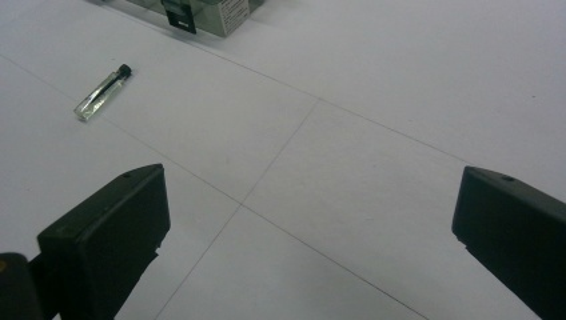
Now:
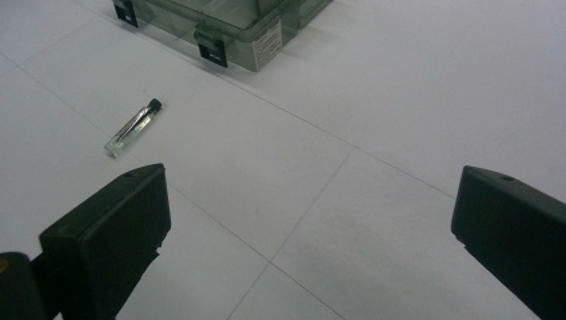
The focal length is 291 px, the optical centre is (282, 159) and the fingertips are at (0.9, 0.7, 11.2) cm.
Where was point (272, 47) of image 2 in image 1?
[240, 12]
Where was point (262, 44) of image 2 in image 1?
[229, 8]
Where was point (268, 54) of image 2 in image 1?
[236, 19]
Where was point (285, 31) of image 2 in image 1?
out of view
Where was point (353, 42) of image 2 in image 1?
[318, 8]
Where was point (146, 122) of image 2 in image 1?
[116, 87]
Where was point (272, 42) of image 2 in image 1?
[239, 6]
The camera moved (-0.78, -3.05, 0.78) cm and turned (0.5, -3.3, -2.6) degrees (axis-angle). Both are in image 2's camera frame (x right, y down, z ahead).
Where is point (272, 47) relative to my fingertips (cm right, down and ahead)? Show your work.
In image 1: (240, 12)
Lens distortion: small
Without the rotation = (240, 12) rotated by (-0.5, 3.3, 2.6) degrees = (264, 15)
Disparity in y = 15 - 47 = -32 px
Pixels from centre = 15 - 159 = -144 px
Depth = (focal length * move down - pixels from centre * move ahead) / disparity = (291 * (-3.05) - (-144) * 0.78) / (-32) = (-887.55 - (-112.32)) / (-32) = -775.23 / (-32) = 24.2 cm
Right of the camera = (x - centre x) * depth / focal length = (272 - 282) * 24.2 / 291 = -0.8 cm
Down from the camera = (y - centre y) * depth / focal length = (47 - 159) * 24.2 / 291 = -9.3 cm
Offset = (right, down, depth) - fingertips = (-0.8, -9.3, 24.2) - (0.9, 0.7, 11.2) = (-1.7, -10.0, 13.0) cm
Between the fingers? no
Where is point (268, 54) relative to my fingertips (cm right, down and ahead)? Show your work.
In image 1: (236, 19)
Lens distortion: small
Without the rotation = (236, 19) rotated by (-0.5, 3.3, 2.6) degrees = (259, 22)
Disparity in y = 22 - 54 = -32 px
Pixels from centre = 22 - 159 = -137 px
Depth = (focal length * move down - pixels from centre * move ahead) / disparity = (291 * (-3.05) - (-137) * 0.78) / (-32) = (-887.55 - (-106.86)) / (-32) = -780.69 / (-32) = 24.4 cm
Right of the camera = (x - centre x) * depth / focal length = (268 - 282) * 24.4 / 291 = -1.2 cm
Down from the camera = (y - centre y) * depth / focal length = (54 - 159) * 24.4 / 291 = -8.8 cm
Offset = (right, down, depth) - fingertips = (-1.2, -8.8, 24.4) - (0.9, 0.7, 11.2) = (-2.1, -9.5, 13.2) cm
Between the fingers? no
